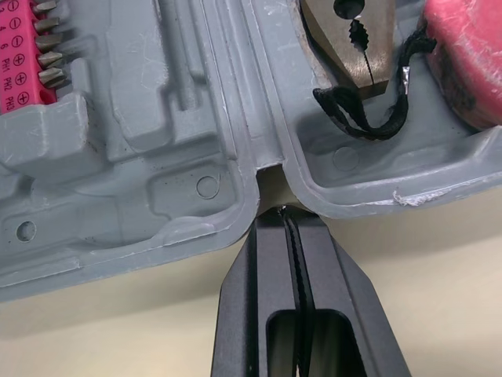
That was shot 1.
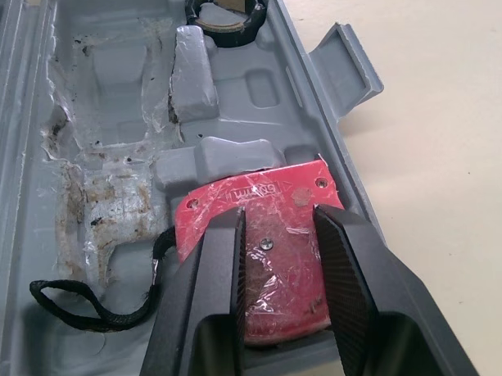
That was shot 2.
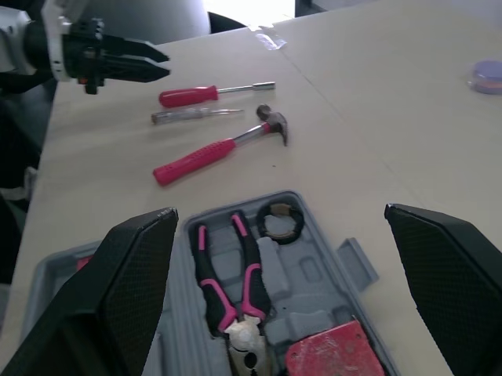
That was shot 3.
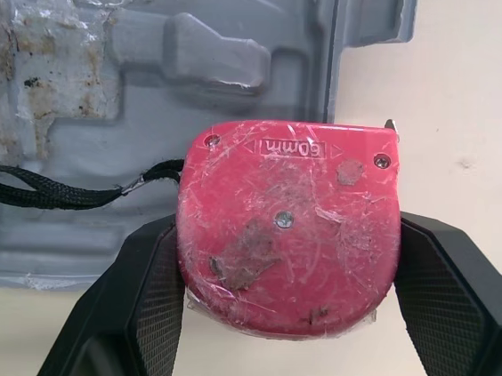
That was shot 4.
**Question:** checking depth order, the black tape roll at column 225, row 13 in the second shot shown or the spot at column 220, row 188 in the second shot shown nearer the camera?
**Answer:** The closer one is the spot at column 220, row 188 in the second shot shown.

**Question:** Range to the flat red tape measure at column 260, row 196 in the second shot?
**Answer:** It's roughly 110 mm from the lens.

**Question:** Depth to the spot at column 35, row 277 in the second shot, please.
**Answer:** Maybe 103 mm.

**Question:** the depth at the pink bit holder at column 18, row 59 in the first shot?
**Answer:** About 123 mm from the camera.

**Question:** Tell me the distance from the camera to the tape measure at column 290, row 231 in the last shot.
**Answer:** Close to 84 mm.

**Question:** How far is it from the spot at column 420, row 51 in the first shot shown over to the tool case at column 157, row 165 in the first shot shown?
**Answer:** Straight line: 98 mm.

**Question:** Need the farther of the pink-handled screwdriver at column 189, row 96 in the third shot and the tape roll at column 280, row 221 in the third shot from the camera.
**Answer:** The pink-handled screwdriver is the more distant one.

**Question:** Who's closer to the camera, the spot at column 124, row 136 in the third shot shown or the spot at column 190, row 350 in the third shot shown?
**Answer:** the spot at column 190, row 350 in the third shot shown

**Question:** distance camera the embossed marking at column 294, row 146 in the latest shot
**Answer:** Depth: 90 mm.

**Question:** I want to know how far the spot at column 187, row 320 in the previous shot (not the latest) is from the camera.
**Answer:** About 236 mm.

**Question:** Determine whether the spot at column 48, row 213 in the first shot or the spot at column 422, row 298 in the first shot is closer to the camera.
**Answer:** The spot at column 422, row 298 in the first shot, it seems.

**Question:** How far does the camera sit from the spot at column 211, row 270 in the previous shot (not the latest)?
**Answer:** The camera is 257 mm from the spot at column 211, row 270 in the previous shot (not the latest).

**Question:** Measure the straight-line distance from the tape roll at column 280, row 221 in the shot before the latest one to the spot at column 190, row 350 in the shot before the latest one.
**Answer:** Approximately 136 mm.

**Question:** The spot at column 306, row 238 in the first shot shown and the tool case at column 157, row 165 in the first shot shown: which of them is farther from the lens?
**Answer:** That's the tool case at column 157, row 165 in the first shot shown.

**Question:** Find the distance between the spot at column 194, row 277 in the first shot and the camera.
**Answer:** Roughly 108 mm from the viewpoint.

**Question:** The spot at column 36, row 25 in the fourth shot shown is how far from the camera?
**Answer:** 110 mm or so.

